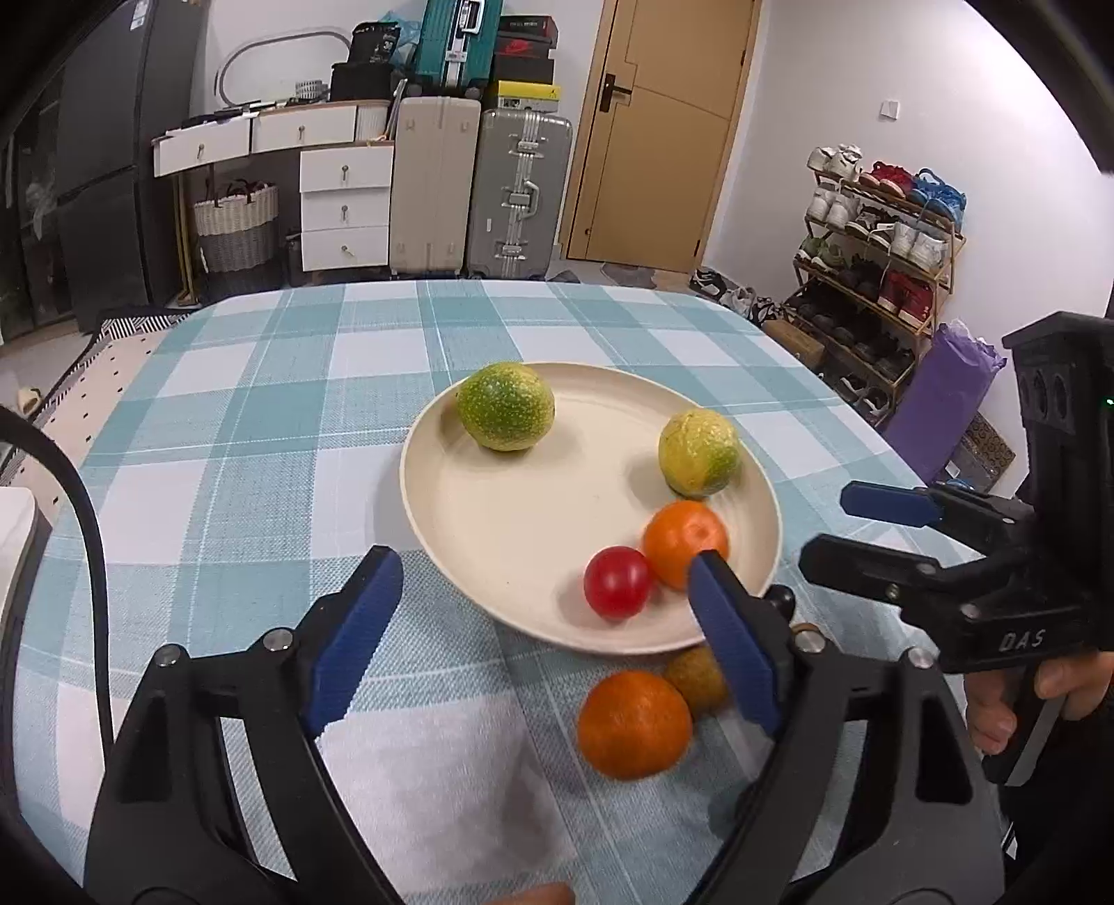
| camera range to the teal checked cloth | 24.0 centimeters |
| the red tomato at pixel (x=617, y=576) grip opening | 3.4 centimeters |
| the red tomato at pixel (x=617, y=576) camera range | 19.6 centimeters |
